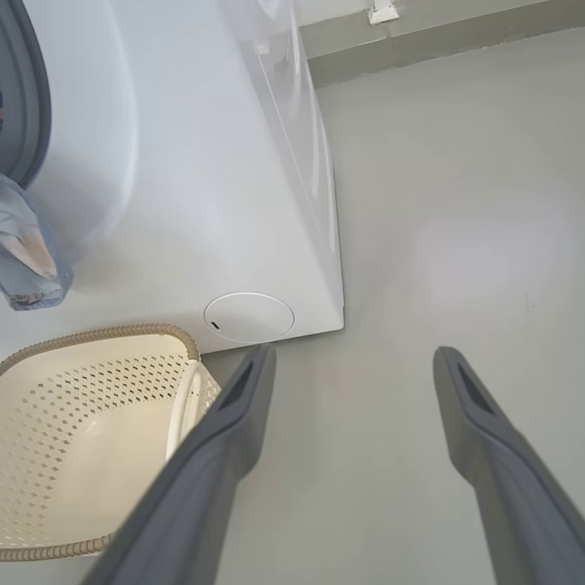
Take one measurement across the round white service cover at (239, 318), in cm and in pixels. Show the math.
Real size: about 10.6 cm
Edge pixels: (204, 318), (293, 318)
Size in pixels = 293 - 204 = 89 px
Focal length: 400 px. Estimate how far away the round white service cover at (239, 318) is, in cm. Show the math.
Depth = focal length * real size / size in pixels = 400 * 10.6 / 89 = 47.6 cm
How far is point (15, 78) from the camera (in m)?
0.262
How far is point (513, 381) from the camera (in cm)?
44.0
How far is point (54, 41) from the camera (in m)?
0.249
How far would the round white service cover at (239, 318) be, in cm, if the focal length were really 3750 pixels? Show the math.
Depth = focal length * real size / size in pixels = 3750 * 10.6 / 89 = 446.6 cm
